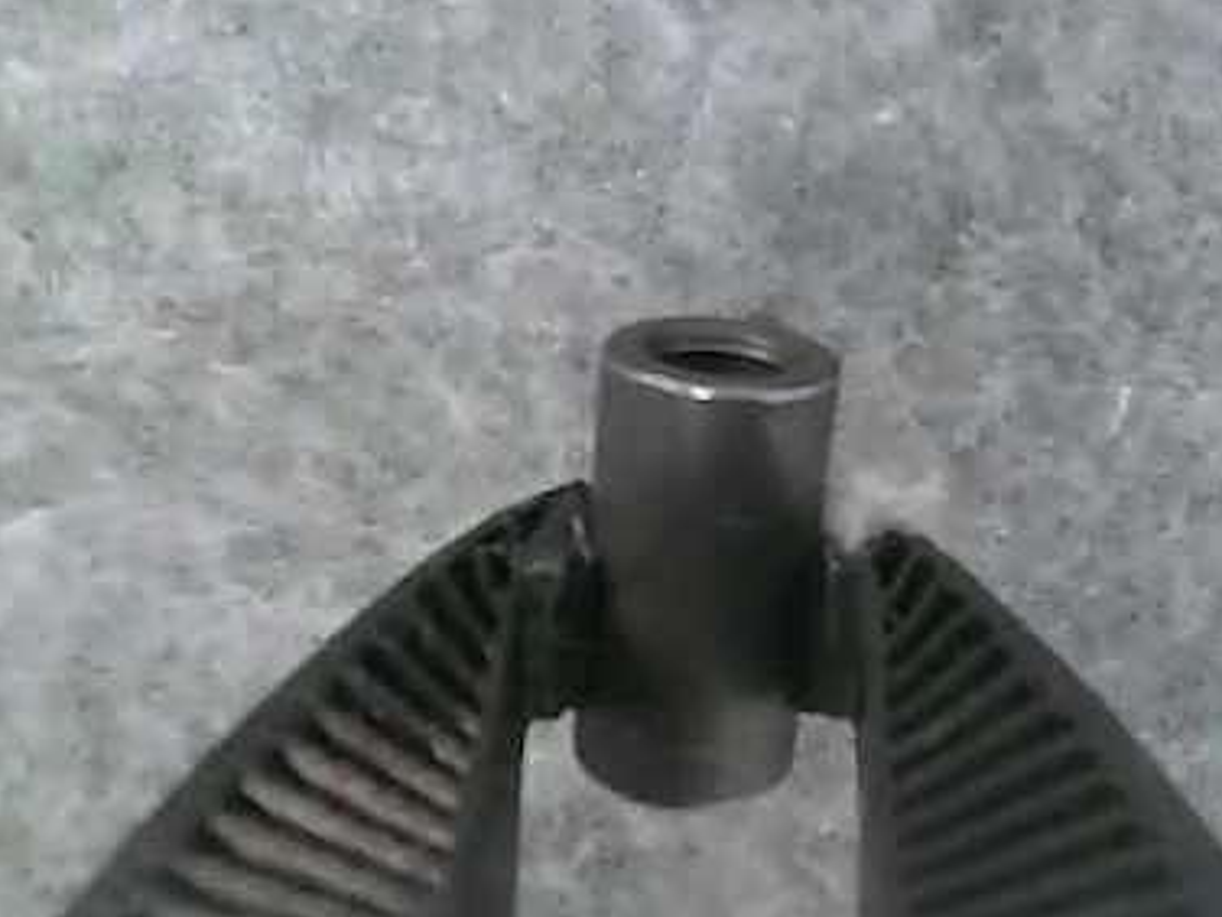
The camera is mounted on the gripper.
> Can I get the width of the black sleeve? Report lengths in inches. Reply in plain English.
The width across the black sleeve works out to 0.8 inches.
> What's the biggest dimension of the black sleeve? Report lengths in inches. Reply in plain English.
Physically, the black sleeve is about 1.6 inches in length.
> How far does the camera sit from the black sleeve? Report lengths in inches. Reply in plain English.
Relative to the camera, the black sleeve sits at a depth of 4.5 inches.
